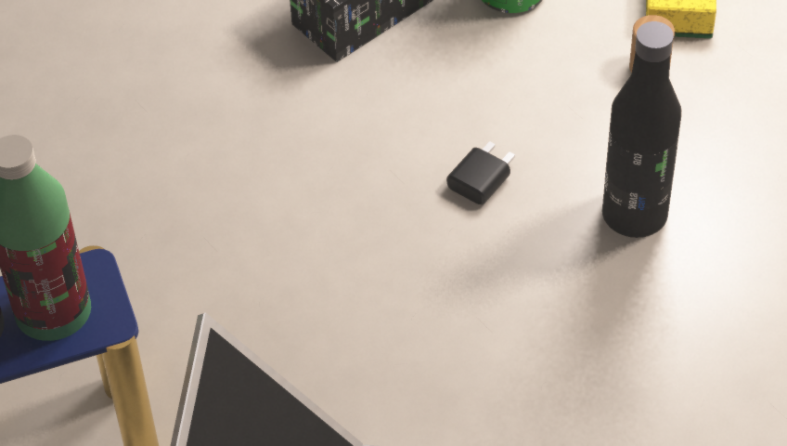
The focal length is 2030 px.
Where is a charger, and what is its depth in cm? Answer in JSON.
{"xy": [480, 174], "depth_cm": 184.5}
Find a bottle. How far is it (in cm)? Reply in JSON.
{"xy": [643, 139], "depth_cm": 171.7}
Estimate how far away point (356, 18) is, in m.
1.938
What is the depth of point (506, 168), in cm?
185.2
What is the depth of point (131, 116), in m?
1.925
